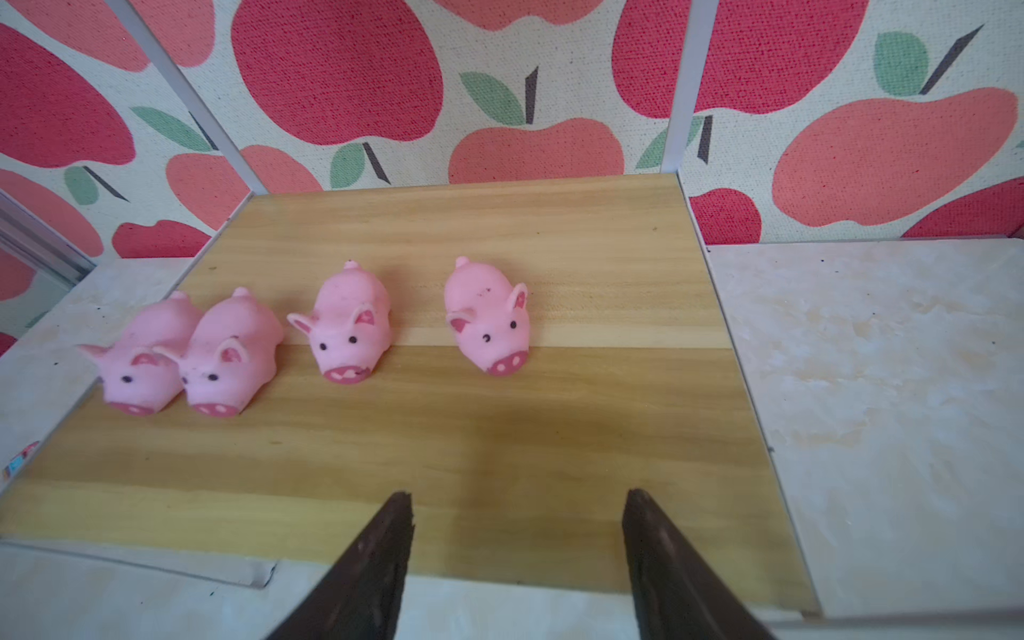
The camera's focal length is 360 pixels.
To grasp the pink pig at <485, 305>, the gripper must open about 3 centimeters.
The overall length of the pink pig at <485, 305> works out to 4 centimeters.
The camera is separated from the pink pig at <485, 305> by 14 centimeters.
